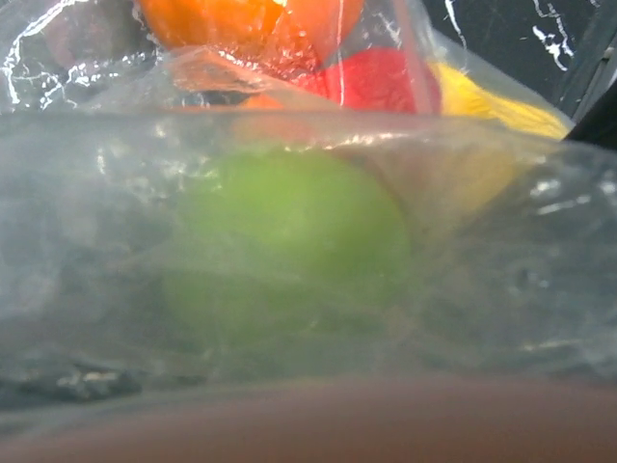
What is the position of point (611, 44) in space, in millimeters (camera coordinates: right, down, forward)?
(208, -128, 293)

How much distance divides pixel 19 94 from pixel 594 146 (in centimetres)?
16.2

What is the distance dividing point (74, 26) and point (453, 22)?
0.607ft

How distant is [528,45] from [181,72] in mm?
214

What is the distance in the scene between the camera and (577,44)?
10.86 inches

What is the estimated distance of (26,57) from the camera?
0.442ft

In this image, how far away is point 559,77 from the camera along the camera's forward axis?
0.877 ft

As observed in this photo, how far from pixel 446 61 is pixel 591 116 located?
16.2 cm

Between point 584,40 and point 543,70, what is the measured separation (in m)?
0.05

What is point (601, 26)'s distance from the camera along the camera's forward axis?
0.29m

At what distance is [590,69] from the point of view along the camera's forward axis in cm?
28.2

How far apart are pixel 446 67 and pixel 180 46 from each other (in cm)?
13.8

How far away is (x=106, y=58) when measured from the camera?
0.14m

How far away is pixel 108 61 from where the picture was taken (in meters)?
0.14

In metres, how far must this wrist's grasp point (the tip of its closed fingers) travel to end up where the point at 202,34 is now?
0.09

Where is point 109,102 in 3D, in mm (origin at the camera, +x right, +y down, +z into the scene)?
(-68, -44, 140)

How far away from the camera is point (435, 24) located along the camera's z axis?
221 millimetres

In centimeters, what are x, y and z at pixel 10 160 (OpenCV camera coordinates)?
(-9.0, -2.1, 12.1)

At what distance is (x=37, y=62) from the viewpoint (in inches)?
5.36
